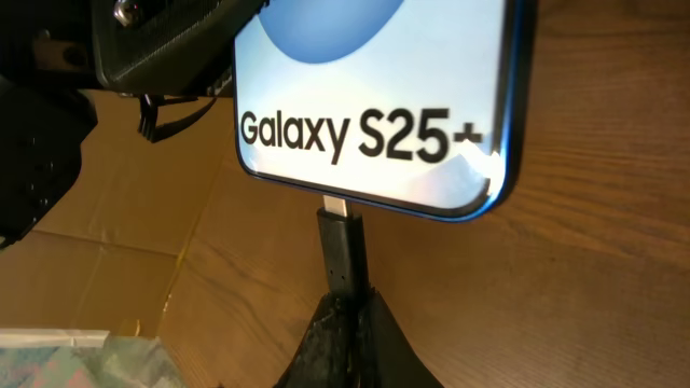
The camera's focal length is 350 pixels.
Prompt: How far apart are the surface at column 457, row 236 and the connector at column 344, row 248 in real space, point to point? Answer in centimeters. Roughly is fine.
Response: 33 cm

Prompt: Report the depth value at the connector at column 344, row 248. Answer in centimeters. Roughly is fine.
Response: 8 cm

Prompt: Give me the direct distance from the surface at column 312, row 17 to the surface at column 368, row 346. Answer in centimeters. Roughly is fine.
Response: 7 cm

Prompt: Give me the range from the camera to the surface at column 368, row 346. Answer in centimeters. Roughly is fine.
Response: 7 cm

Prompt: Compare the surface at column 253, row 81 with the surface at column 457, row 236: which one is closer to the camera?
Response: the surface at column 253, row 81

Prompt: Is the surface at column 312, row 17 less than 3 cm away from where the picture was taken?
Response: nope

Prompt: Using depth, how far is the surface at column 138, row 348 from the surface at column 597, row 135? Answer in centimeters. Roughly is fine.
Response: 103 cm

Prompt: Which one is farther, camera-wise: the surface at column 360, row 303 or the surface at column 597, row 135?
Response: the surface at column 597, row 135

